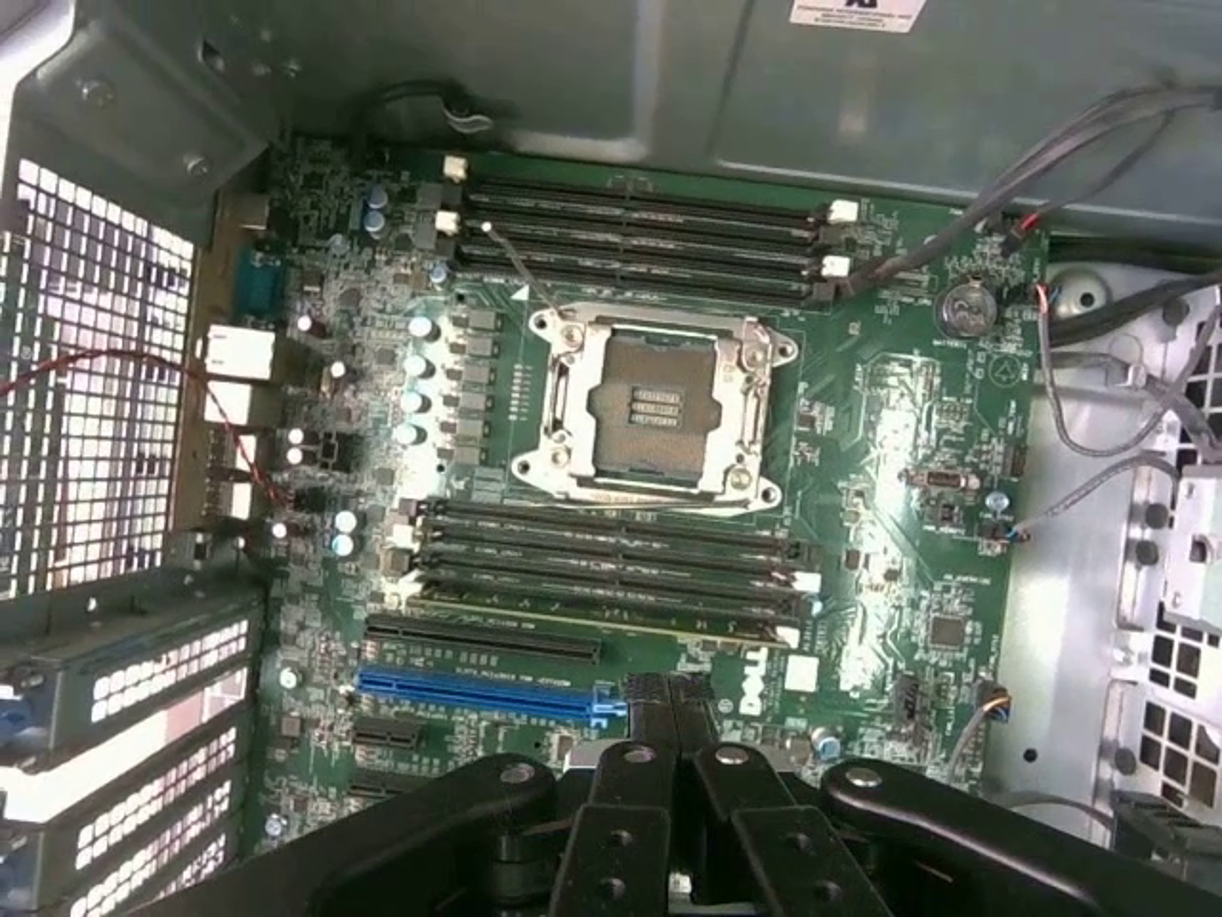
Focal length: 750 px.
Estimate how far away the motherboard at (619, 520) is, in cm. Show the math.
Real span: about 28.0 cm
Endpoints: (278, 493), (1009, 552)
Span in pixels = sqrt((1009 - 278)^2 + (552 - 493)^2) = 733 px
Depth = focal length * real span / span in pixels = 750 * 28.0 / 733 = 28.6 cm
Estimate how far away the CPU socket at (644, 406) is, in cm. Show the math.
Real span: about 8.4 cm
Endpoints: (545, 397), (766, 419)
Span in pixels = sqrt((766 - 545)^2 + (419 - 397)^2) = 222 px
Depth = focal length * real span / span in pixels = 750 * 8.4 / 222 = 28.4 cm
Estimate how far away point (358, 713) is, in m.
0.293
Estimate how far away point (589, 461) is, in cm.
28.6
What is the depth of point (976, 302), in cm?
28.3
